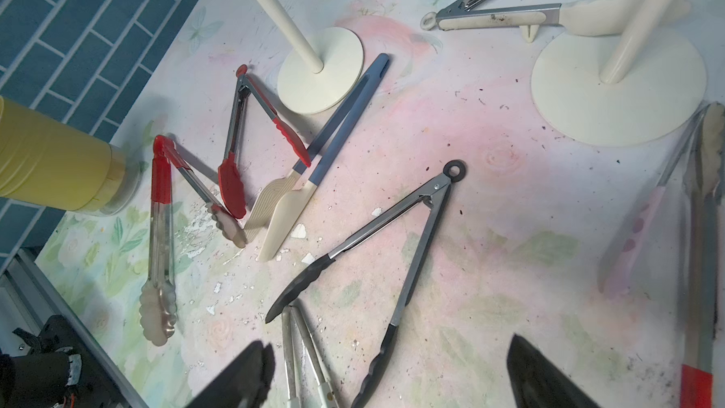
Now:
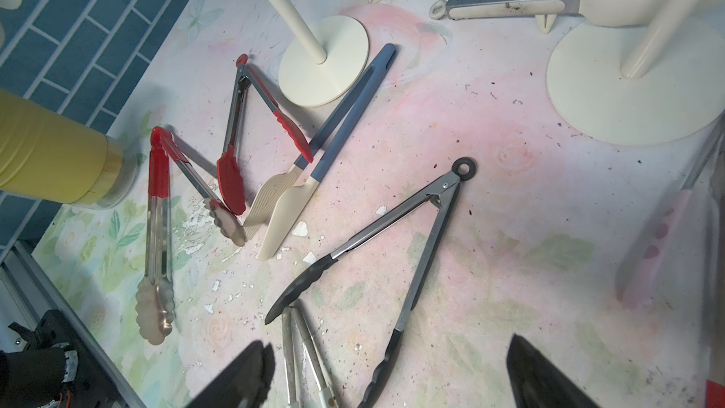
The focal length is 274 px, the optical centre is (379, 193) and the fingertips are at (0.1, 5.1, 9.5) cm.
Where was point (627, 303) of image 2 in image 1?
[607, 294]
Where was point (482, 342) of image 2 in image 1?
[474, 335]
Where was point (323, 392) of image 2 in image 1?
[321, 387]
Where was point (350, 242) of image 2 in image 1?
[346, 242]
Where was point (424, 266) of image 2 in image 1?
[417, 264]
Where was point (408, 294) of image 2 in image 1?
[402, 290]
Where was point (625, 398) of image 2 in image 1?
[608, 384]
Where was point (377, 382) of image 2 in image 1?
[373, 374]
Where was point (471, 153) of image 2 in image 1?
[461, 156]
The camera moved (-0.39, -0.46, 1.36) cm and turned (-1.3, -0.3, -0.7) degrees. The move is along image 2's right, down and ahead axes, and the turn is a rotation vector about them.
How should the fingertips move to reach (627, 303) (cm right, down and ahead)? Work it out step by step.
Match in image 1: (607, 294)
Lens distortion: small
With the camera's turn undone = (607, 294) rotated by (1.3, 0.3, 0.7) degrees = (606, 290)
Disparity in x = 606 - 627 = -21 px
Pixels from centre = 606 - 379 = 227 px
Depth = (focal length * move right - pixels from centre * move ahead) / disparity = (274 * (-0.39) - 227 * 1.36) / (-21) = (-106.86 - 308.72) / (-21) = -415.58 / (-21) = 19.8 cm
Right of the camera ≈ 17.9 cm
Down from the camera ≈ 7.4 cm
From the fingertips = (right, down, depth) - fingertips = (17.9, 7.4, 19.8) - (0.1, 5.1, 9.5) = (17.8, 2.3, 10.3) cm
Between the fingers? no
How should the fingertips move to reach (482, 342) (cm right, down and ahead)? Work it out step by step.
Match in image 1: (474, 335)
Lens distortion: small
With the camera's turn undone = (474, 335) rotated by (1.3, 0.3, 0.7) degrees = (473, 329)
Disparity in y = 329 - 342 = -13 px
Pixels from centre = 329 - 193 = 136 px
Depth = (focal length * move down - pixels from centre * move ahead) / disparity = (274 * (-0.46) - 136 * 1.36) / (-13) = (-126.04 - 184.96) / (-13) = -311 / (-13) = 23.9 cm
Right of the camera ≈ 9.0 cm
Down from the camera ≈ 12.1 cm
From the fingertips = (right, down, depth) - fingertips = (9.0, 12.1, 23.9) - (0.1, 5.1, 9.5) = (8.9, 7.0, 14.4) cm
Between the fingers? no
